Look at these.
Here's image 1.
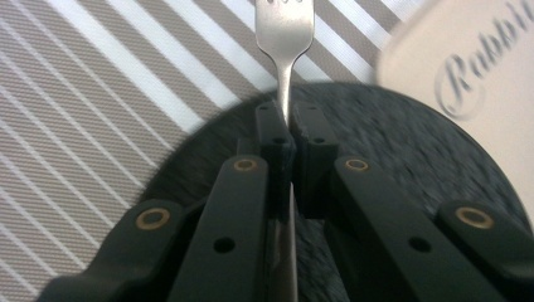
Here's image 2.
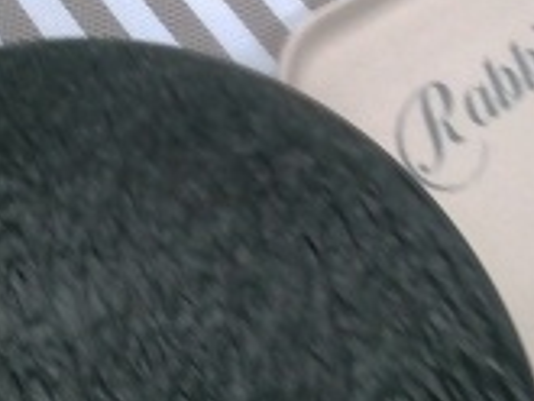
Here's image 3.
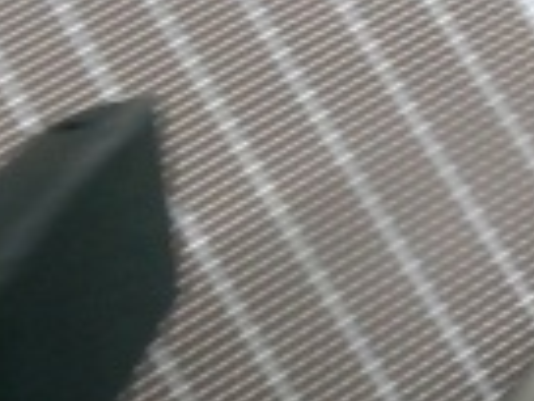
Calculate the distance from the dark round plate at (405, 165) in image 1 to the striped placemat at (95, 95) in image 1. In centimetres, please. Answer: 17.0 centimetres
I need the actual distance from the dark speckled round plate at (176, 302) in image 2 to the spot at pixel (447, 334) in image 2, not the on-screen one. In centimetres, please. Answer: 6.7 centimetres
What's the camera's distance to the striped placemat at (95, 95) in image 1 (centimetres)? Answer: 14.9 centimetres
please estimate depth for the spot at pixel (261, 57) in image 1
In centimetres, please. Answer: 15.5 centimetres
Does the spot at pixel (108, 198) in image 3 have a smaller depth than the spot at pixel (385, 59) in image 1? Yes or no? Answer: Yes
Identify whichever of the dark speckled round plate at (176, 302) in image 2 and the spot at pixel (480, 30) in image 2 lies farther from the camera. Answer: The spot at pixel (480, 30) in image 2
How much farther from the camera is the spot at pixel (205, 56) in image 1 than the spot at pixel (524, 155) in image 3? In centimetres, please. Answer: 2.4 centimetres
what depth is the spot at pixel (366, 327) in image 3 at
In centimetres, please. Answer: 12.8 centimetres
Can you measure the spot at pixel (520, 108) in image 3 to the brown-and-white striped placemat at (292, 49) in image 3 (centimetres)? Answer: 3.7 centimetres
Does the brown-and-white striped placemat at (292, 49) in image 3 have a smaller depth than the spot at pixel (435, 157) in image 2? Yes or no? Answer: Yes
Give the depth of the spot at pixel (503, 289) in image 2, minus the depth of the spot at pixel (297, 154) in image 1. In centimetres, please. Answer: 11.3 centimetres
